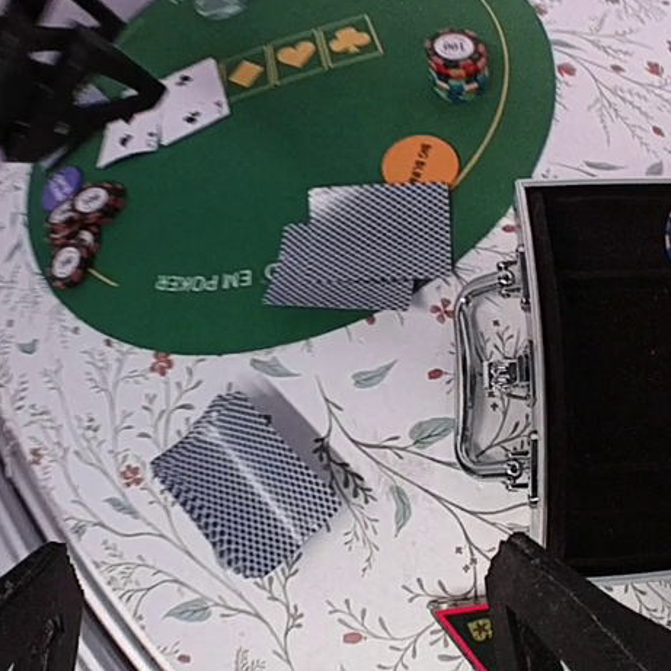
> Is the case sitting left or right of the fingertips?
Looks like right.
> Distance the end effector must still advance to come level with the case?
Still 0.073 m.
